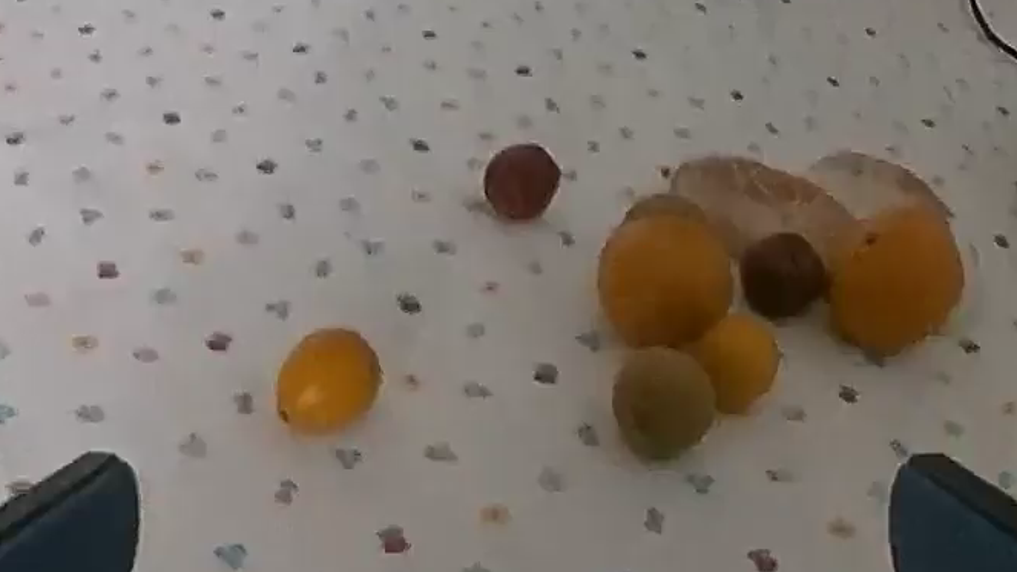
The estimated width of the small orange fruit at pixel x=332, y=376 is 1.0 inches.
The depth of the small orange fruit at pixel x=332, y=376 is 10.6 inches.
